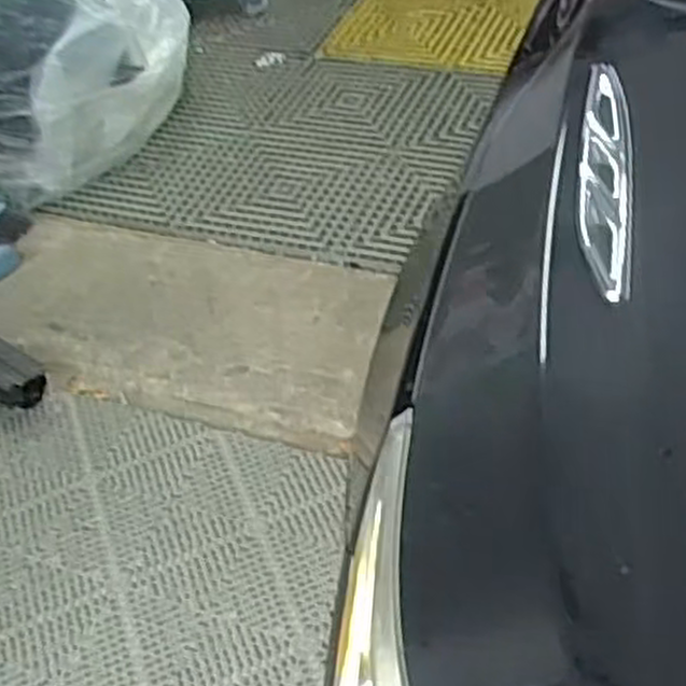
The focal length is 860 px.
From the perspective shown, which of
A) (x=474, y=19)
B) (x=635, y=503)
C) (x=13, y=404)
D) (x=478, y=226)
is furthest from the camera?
(x=474, y=19)

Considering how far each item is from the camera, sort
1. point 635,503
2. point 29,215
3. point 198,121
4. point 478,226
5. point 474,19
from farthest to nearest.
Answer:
point 474,19
point 198,121
point 29,215
point 478,226
point 635,503

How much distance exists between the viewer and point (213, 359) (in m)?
1.810

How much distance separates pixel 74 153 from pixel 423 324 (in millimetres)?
1298

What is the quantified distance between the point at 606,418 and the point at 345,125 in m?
1.656

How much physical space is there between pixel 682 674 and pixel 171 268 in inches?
60.79

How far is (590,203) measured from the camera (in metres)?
0.784

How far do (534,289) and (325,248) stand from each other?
4.094 ft

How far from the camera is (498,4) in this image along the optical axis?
2.421 meters

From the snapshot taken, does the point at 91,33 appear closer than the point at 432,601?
No

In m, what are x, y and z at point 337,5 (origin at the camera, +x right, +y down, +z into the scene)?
(-0.011, -0.932, 2.435)

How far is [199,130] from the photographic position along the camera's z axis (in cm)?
214.0

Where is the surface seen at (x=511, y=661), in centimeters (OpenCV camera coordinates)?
(12.2, 23.1, 60.7)

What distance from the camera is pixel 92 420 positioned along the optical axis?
1.710 m

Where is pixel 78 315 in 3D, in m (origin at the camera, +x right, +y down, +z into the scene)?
(-0.538, -0.055, 1.817)

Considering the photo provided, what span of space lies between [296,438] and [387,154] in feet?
2.640

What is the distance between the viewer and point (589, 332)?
71.7cm

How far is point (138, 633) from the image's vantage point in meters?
1.490

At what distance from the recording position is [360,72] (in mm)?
2301

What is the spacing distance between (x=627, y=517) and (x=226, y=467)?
3.798ft

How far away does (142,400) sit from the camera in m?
1.774

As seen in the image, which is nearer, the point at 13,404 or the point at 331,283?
the point at 13,404
